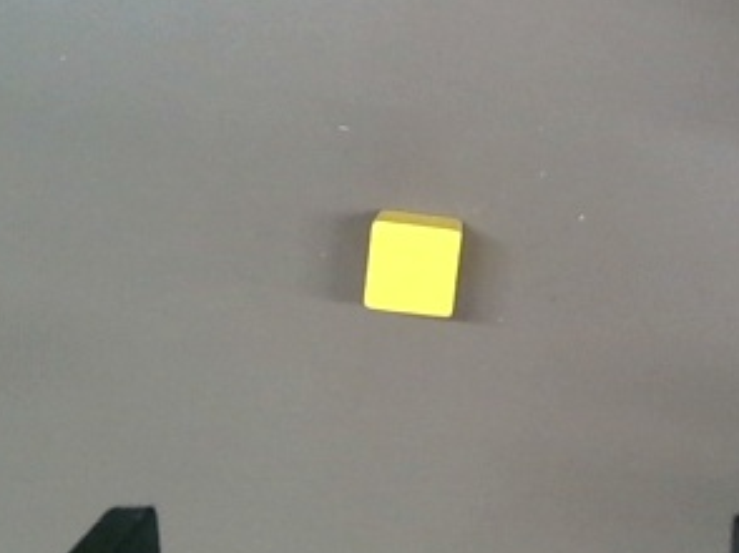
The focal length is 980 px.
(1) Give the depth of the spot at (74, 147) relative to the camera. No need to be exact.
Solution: Roughly 24 in
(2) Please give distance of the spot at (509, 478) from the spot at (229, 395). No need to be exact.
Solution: Roughly 7 in
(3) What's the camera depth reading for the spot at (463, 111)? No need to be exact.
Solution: Roughly 22 in
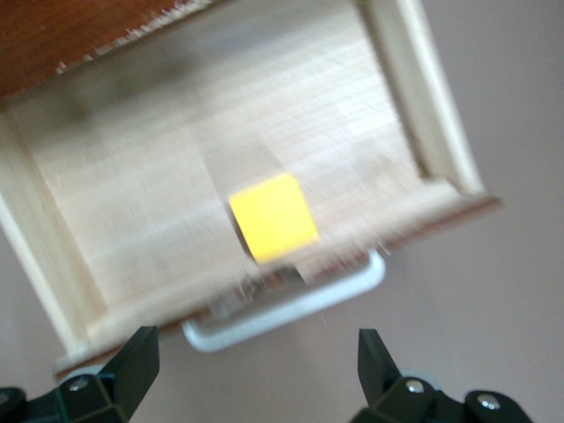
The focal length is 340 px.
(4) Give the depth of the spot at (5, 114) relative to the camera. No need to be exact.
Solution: Roughly 11 in
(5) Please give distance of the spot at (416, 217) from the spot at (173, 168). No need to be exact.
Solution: Roughly 8 in
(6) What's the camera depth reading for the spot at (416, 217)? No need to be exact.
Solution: Roughly 9 in
